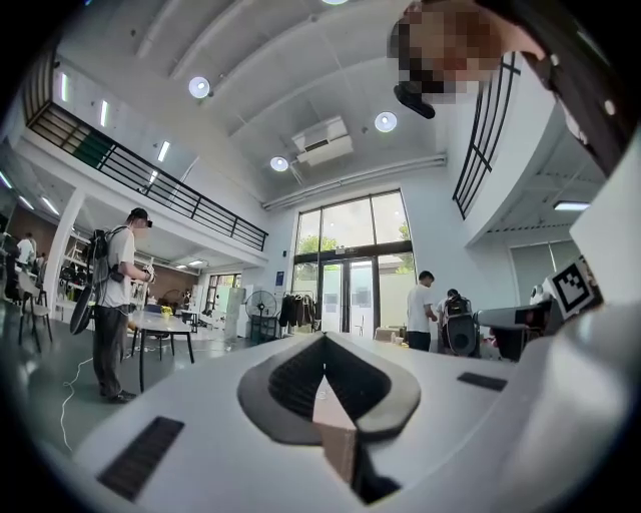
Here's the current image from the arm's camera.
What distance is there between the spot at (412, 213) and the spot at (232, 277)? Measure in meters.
That's roughly 6.99 m.
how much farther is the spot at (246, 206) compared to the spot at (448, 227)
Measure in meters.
My estimate is 1.89 m.
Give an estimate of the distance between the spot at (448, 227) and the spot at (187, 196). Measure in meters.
I get 6.33 m.
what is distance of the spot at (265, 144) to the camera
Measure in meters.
The spot at (265, 144) sits about 4.12 m away.
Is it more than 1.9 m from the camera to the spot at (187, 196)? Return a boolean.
True
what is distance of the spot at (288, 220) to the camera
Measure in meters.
About 5.19 m from the camera.
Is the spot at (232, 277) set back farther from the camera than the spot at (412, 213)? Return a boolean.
True
